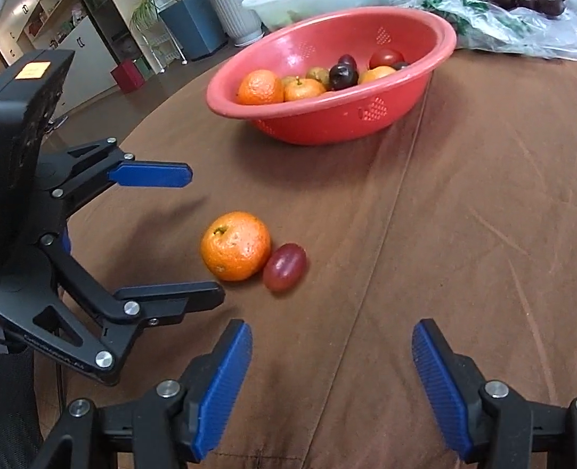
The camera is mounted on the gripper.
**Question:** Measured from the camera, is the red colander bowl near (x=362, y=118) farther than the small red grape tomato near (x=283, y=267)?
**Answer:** Yep.

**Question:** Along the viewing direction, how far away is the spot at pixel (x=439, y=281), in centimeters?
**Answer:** 13.8 cm.

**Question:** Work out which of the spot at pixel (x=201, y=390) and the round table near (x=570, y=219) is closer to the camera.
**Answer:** The spot at pixel (x=201, y=390).

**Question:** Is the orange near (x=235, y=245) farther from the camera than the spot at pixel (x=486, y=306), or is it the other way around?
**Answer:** The orange near (x=235, y=245).

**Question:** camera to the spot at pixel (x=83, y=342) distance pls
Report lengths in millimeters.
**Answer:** 109 mm.

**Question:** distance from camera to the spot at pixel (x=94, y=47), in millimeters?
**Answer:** 2618 mm.

